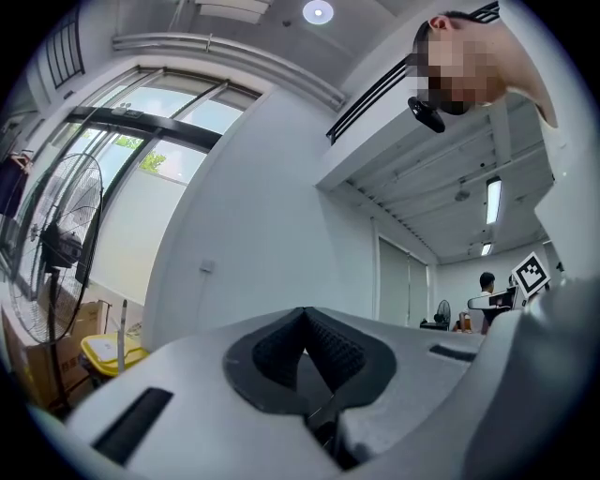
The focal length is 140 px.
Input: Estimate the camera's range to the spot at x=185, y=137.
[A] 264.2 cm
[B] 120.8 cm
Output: B
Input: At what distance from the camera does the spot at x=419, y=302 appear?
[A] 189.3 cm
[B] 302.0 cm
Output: B
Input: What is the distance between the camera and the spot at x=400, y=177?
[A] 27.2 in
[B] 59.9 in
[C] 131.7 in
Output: B
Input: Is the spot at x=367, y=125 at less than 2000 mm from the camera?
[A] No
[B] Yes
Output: B
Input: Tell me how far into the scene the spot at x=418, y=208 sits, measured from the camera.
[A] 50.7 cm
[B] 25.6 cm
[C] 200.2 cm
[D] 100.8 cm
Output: C
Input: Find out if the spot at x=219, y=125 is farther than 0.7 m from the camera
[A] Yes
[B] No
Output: A
